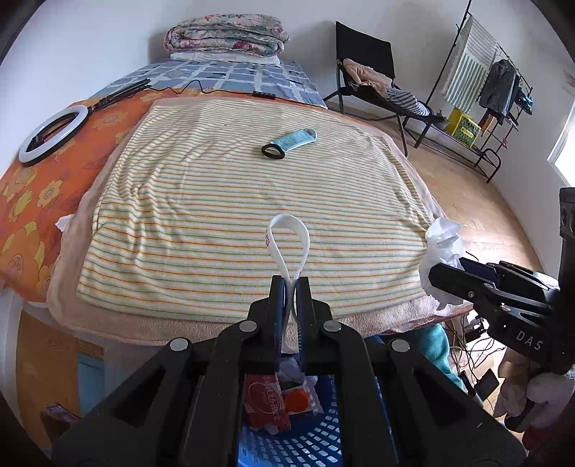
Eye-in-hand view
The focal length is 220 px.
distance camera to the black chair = 119.6 cm
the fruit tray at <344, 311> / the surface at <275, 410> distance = not found
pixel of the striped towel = <234, 201>
